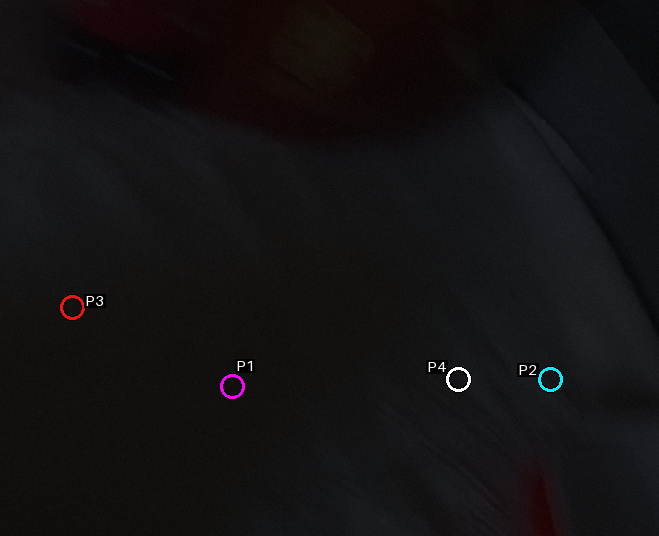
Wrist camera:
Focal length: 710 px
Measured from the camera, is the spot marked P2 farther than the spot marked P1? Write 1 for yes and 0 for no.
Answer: 1
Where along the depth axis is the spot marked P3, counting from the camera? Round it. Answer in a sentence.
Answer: The camera is 31 centimetres from the spot marked P3.
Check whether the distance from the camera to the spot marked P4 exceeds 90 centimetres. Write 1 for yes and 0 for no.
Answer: 0
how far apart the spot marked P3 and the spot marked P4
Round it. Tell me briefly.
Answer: ~21 centimetres
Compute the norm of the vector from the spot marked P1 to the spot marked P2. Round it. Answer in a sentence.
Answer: That's roughly 20 centimetres.
